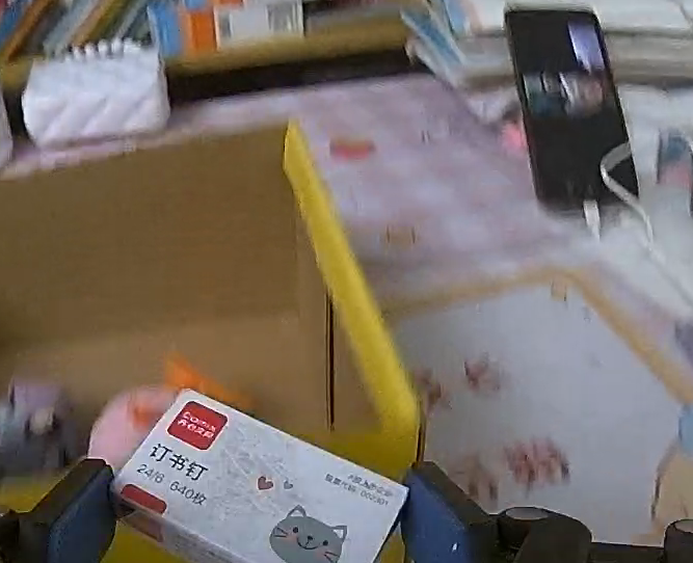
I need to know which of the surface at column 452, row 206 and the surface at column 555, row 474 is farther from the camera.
The surface at column 452, row 206
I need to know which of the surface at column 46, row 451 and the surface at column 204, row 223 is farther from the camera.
The surface at column 204, row 223
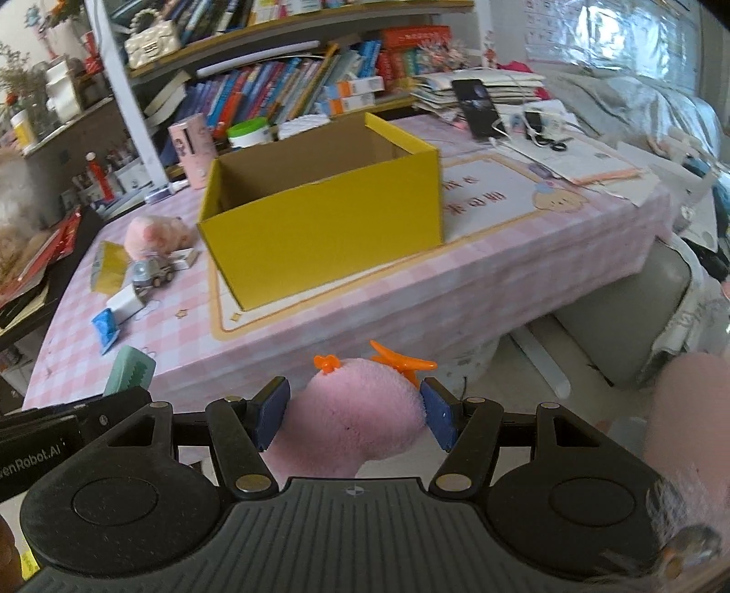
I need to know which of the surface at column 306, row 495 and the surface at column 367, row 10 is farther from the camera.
The surface at column 367, row 10
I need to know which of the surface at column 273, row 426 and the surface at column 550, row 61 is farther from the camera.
The surface at column 550, row 61
